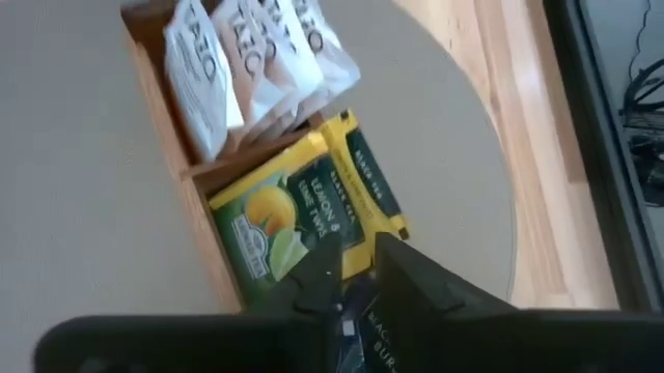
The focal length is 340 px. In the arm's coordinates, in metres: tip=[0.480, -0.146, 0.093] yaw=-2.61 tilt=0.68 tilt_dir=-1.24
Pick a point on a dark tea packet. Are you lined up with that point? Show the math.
Dark tea packet: pixel (357, 323)
Spot straight below the gripper: (321, 268)
Offset right in the picture: about 0.005 m
Offset up in the picture: about -0.026 m
Picture right, in the arm's axes = (cos(yaw), sin(yaw)) = (cos(-2.61), sin(-2.61)) = (-0.862, -0.507)
Picture up, in the arm's axes = (-sin(yaw), cos(yaw)) = (0.507, -0.862)
Move = offset right * picture right + offset up * picture up = 0.005 * (-0.862, -0.507) + (-0.026) * (0.507, -0.862) = (-0.017, 0.020) m
Target = tip + move = (0.480, -0.146) + (-0.017, 0.020) = (0.463, -0.126) m
Distance to move = sqrt((-0.017)^2 + 0.020^2) = 0.026 m
Lined up (within 0.02 m)? 0.026 >= 0.02, so no
